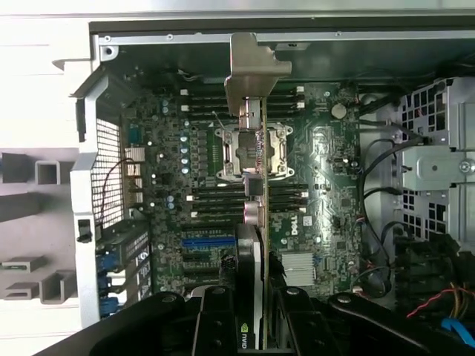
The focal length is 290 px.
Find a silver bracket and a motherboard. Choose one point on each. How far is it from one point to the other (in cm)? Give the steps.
Silver bracket: at (433, 167), depth ≈ 31.4 cm
Motherboard: at (190, 153), depth ≈ 38.4 cm
Difference across the image ≈ 27.5 cm
Depth difference = 38.4 − 31.4 = 7.0 cm
Total distance = √(difference across the image² + depth difference²) = √(27.5² + 7.0²) = 28.4 cm
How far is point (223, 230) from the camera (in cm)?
39.0
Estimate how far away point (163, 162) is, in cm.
38.5
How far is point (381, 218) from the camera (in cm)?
41.1
